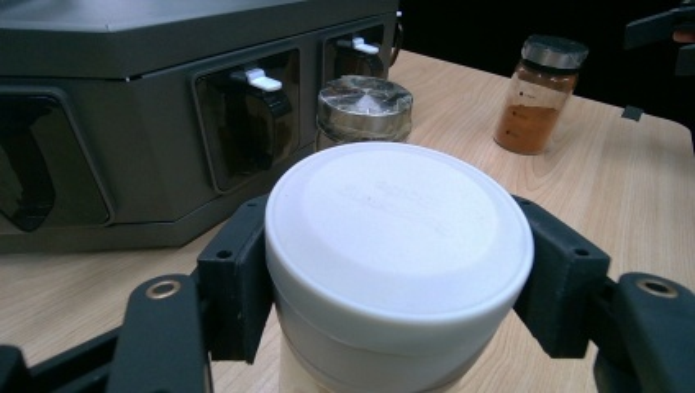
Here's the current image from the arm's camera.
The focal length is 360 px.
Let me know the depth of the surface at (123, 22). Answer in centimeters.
About 17.9 centimeters.
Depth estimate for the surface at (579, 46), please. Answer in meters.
About 0.365 meters.
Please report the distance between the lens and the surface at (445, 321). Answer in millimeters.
About 59 millimeters.
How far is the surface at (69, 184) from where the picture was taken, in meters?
About 0.217 meters.
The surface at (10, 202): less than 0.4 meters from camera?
Yes.
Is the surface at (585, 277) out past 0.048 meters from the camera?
Yes.
